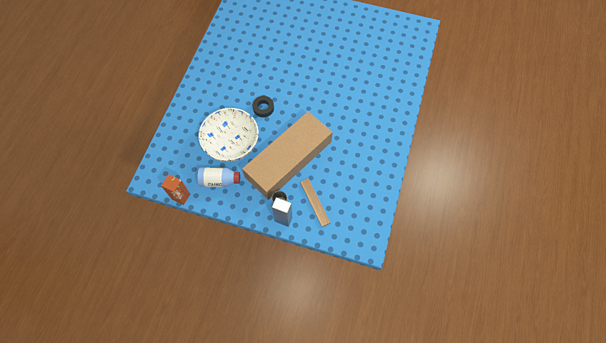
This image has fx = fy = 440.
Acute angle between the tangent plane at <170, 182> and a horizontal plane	0 deg
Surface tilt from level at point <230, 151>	0 deg
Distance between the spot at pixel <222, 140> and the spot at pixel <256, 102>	0.14 m
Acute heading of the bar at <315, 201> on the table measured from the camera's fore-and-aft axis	24 deg
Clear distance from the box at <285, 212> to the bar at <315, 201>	0.06 m
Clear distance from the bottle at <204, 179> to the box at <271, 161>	0.01 m
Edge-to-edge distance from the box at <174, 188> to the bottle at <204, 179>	0.03 m
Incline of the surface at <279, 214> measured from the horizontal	89 deg
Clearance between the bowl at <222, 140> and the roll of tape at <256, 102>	0.04 m
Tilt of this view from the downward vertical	24 deg
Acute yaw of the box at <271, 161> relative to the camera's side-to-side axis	45 deg
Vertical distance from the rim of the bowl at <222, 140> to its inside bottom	0.05 m
